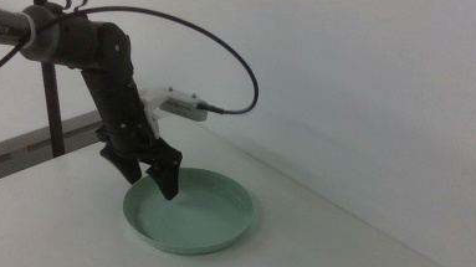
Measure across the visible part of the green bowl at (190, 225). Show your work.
Real size ≈ 18.0 cm
Opposite edges: (124, 211), (254, 211)
Size in pixels = 254 - 124 = 130 px
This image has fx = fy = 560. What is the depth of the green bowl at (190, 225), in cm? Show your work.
Distance from the camera = focal length * real size / size in pixels = 560 * 18.0 / 130 = 77.5 cm
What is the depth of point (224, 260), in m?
0.729
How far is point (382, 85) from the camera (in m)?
0.701
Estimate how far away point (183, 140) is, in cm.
96.3
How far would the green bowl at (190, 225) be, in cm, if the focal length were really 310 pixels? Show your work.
Distance from the camera = focal length * real size / size in pixels = 310 * 18.0 / 130 = 42.9 cm
